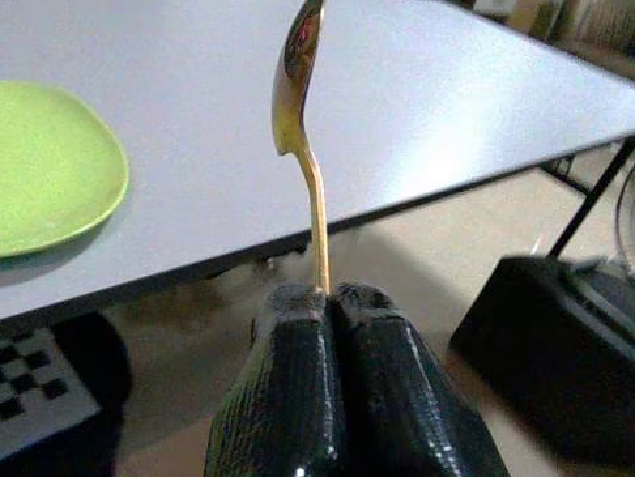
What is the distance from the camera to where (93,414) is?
2.137ft

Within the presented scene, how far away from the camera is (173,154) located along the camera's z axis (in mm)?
399

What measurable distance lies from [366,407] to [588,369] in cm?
101.5

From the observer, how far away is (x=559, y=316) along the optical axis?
967mm

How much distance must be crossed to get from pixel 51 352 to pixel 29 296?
48.8 cm

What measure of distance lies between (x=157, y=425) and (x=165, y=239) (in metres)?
0.650

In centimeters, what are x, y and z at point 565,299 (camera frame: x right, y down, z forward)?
(44.0, 11.0, 96.7)

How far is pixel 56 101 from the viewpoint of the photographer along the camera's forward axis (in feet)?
1.318

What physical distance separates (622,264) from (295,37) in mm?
1120

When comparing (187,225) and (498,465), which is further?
(187,225)

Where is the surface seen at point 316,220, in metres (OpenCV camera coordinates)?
(0.000, -0.004, 0.123)

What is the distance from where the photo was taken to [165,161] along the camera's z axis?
0.389 metres

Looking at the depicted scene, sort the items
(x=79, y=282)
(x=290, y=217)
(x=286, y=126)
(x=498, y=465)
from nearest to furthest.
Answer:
(x=498, y=465), (x=286, y=126), (x=79, y=282), (x=290, y=217)

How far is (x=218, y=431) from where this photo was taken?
62 millimetres

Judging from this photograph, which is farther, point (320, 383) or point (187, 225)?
point (187, 225)

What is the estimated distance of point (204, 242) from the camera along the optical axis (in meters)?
0.328

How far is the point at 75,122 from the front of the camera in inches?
15.20

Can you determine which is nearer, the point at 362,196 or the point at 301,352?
the point at 301,352

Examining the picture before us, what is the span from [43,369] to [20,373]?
1.09 inches

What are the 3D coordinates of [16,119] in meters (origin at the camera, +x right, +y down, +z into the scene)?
(-0.218, -0.086, 0.372)

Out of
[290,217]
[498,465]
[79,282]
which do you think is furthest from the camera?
[290,217]

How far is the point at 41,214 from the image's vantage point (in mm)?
297

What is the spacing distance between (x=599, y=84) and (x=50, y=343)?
958 mm
